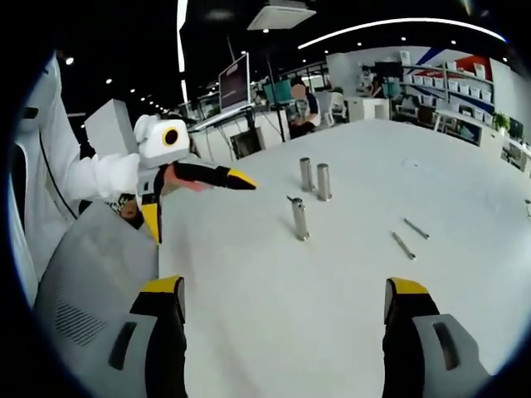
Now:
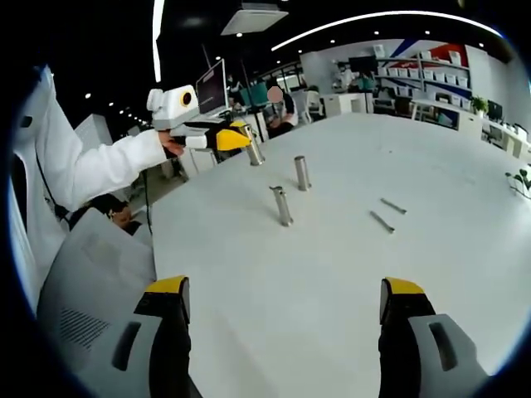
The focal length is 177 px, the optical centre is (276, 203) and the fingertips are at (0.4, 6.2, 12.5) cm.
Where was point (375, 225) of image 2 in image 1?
[397, 249]
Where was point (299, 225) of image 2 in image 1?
[316, 241]
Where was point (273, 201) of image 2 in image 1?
[290, 213]
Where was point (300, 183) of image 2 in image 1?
[321, 193]
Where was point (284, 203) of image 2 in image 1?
[301, 216]
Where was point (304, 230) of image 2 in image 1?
[321, 247]
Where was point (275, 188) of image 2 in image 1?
[294, 200]
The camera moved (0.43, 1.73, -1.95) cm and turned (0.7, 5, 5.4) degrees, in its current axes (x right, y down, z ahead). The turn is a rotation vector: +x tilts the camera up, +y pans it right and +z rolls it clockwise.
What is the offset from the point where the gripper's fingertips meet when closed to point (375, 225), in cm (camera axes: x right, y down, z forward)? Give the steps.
In image 1: (397, 249)
Lens distortion: too large to triangulate
Estimated depth ≈ 21.9 cm
Right of the camera ≈ 14.0 cm
Down from the camera ≈ 3.1 cm
Offset = (right, down, depth) - fingertips = (14.0, 3.1, 21.9) - (0.4, 6.2, 12.5) = (13.6, -3.1, 9.4) cm
Would the fingertips close on that exact spot? no
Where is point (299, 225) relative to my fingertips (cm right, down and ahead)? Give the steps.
In image 1: (316, 241)
Lens distortion: small
With the camera's turn undone = (316, 241) rotated by (-0.7, -5, -5.4) degrees = (304, 239)
Parallax in y = 239 - 225 = 14 px
Pixels from centre = 239 - 203 = 36 px
Depth = (focal length * move down - pixels from centre * move ahead) / parallax = (177 * 1.73 - 36 * (-1.95)) / 14 = (306.21 - (-70.2)) / 14 = 376.41 / 14 = 26.9 cm
Right of the camera ≈ 3.6 cm
Down from the camera ≈ 3.5 cm
Offset = (right, down, depth) - fingertips = (3.6, 3.5, 26.9) - (0.4, 6.2, 12.5) = (3.2, -2.7, 14.4) cm
Would the fingertips close on that exact spot? no
